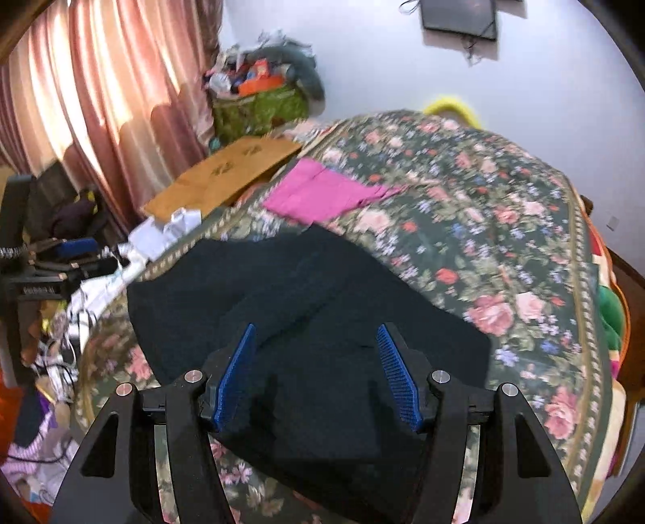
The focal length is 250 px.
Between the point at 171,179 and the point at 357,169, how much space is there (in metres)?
1.416

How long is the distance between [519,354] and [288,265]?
28.4 centimetres

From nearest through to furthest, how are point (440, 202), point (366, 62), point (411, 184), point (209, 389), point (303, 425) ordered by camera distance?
point (209, 389)
point (303, 425)
point (440, 202)
point (411, 184)
point (366, 62)

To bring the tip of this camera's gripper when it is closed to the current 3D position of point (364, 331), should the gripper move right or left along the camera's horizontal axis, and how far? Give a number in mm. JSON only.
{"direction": "right", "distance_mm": 40}

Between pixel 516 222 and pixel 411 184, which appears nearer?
pixel 516 222

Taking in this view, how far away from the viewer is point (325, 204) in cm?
48.8

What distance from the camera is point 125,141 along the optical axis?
104.7 cm

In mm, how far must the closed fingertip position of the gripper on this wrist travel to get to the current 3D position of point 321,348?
70

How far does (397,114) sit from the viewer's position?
65.2 centimetres

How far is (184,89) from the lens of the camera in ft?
4.090

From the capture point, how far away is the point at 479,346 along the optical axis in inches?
7.77

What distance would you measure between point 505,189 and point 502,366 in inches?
17.01

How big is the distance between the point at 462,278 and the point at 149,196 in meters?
1.731

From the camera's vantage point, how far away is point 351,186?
0.532 metres

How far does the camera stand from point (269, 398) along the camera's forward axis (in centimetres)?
15.8

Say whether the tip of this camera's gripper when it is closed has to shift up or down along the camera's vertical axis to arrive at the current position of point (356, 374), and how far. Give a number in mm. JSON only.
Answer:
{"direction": "down", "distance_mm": 44}

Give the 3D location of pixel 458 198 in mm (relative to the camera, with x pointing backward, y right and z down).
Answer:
(-383, 257, -125)

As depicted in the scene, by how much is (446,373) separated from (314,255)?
0.666ft

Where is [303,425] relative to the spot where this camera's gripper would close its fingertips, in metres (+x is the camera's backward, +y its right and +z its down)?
(-0.013, -0.010, 0.069)

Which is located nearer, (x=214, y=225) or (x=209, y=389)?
(x=209, y=389)

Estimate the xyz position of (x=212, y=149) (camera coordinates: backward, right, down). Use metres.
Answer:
(-1.563, -0.768, -0.874)

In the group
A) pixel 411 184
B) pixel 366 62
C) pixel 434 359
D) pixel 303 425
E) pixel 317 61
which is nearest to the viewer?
pixel 303 425

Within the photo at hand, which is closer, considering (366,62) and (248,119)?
(366,62)

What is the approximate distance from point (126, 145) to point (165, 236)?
1209mm

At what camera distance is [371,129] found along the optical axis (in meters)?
0.635

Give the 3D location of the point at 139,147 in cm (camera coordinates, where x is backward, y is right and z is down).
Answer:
(-114.3, -113.3, -77.0)

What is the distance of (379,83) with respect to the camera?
117.7 centimetres
